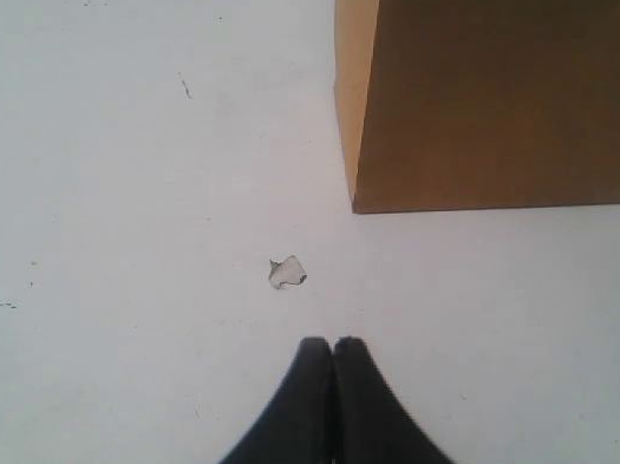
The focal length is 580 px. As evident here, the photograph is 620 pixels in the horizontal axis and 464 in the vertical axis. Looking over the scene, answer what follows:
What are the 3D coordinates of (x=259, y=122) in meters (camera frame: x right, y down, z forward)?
(-0.040, -0.088, 0.464)

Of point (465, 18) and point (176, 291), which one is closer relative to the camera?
point (465, 18)

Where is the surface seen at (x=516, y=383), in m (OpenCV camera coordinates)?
(0.101, 0.074, 0.283)

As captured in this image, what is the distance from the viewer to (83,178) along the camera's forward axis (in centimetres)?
40.8

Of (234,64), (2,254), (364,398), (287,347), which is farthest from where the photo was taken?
(234,64)

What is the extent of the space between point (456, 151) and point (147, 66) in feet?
1.073

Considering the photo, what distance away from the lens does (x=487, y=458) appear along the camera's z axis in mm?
255

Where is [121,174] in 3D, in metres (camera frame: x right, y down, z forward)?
(-0.133, -0.041, 0.413)

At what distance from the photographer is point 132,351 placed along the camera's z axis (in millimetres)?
299

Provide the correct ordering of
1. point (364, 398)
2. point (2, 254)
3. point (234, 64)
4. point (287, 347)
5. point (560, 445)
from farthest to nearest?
point (234, 64)
point (2, 254)
point (287, 347)
point (560, 445)
point (364, 398)

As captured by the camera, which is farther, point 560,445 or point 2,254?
point 2,254

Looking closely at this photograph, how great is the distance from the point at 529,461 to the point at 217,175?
26.5 centimetres

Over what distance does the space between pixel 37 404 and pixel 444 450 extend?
188 mm

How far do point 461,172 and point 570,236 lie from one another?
0.083 meters

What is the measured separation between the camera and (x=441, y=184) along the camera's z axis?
0.355 meters

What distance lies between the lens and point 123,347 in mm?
301

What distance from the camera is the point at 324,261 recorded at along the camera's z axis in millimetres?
346

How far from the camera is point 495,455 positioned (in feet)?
0.841

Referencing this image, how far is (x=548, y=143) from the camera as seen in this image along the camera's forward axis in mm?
332

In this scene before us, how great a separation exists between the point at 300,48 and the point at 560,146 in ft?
1.011

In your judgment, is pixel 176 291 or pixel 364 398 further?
pixel 176 291

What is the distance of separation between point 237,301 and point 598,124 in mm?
223

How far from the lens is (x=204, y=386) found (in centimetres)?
28.3
